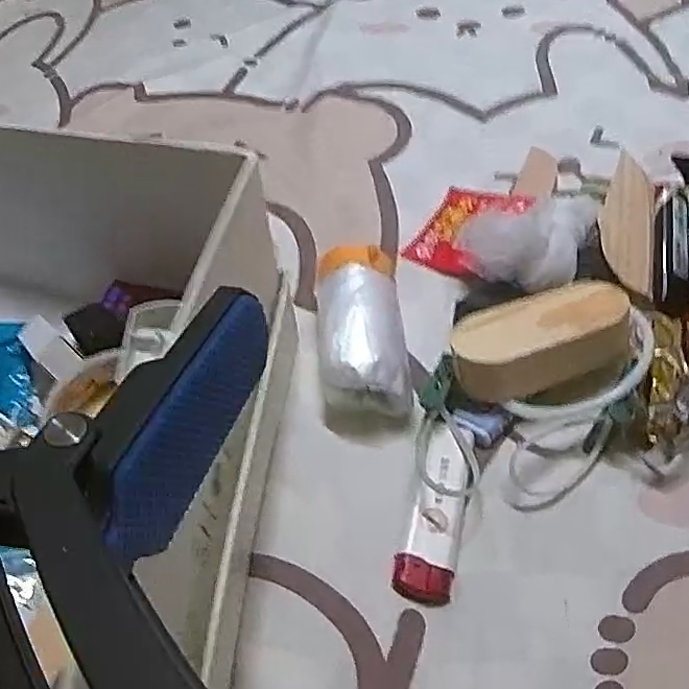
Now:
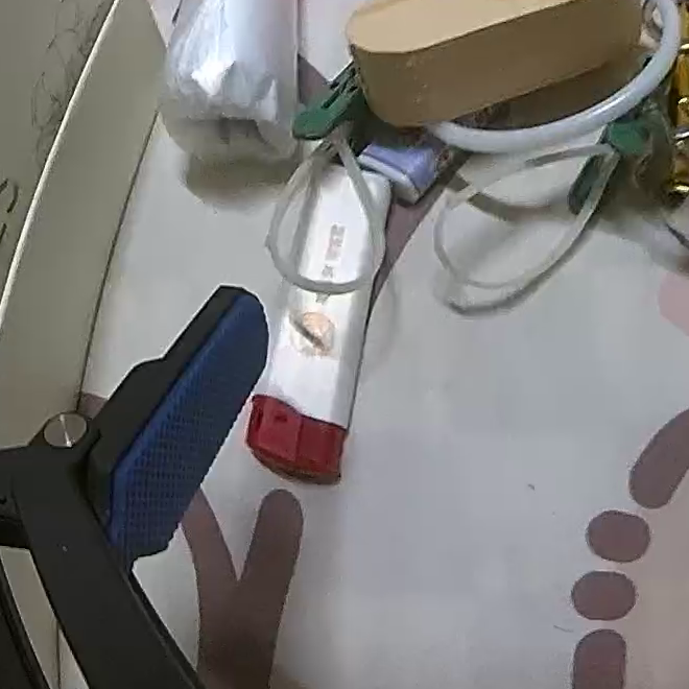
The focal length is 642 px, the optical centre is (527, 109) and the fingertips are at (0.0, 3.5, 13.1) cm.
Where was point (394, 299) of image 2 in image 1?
[479, 501]
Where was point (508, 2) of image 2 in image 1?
[552, 331]
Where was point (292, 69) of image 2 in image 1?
[405, 358]
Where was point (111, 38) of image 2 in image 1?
[281, 329]
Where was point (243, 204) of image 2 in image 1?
[369, 440]
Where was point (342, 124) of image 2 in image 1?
[444, 398]
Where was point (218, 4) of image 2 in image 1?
[361, 314]
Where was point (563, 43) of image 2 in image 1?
[583, 355]
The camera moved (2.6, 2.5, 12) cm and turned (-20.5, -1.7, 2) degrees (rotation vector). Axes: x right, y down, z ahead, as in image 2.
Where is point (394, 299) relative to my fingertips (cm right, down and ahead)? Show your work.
Match in image 1: (479, 501)
Lens distortion: large, but it mostly cancels out here
Without the rotation = (479, 501) rotated by (20.5, 1.7, -2) degrees = (512, 233)
Shift in x = 512 - 394 = 118 px
Pixels from centre = 512 - 527 = -15 px
Depth = (focal length * move right - pixels from centre * move ahead) / shift = (642 * 2.6 - (-15) * 12) / 118 = (1669.2 - (-180)) / 118 = 1849.2 / 118 = 15.7 cm
Right of the camera ≈ -3.4 cm
Down from the camera ≈ 4.9 cm
Offset = (right, down, depth) - fingertips = (-3.4, 4.9, 15.7) - (0.0, 3.5, 13.1) = (-3.4, 1.4, 2.6) cm
Is that point where the fingertips would close? no
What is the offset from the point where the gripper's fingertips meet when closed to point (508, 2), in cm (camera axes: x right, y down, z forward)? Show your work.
Match in image 1: (552, 331)
Lens distortion: too large to triangulate
Depth by eye ≈ 17.1 cm
Right of the camera = (x - centre x) * depth / focal length = (508 - 527) * 17.1 / 642 = -0.5 cm
Down from the camera = (y - centre y) * depth / focal length = (2 - 109) * 17.1 / 642 = -2.9 cm
Offset = (right, down, depth) - fingertips = (-0.5, -2.9, 17.1) - (0.0, 3.5, 13.1) = (-0.5, -6.4, 4.0) cm
Is that point where the fingertips would close? no
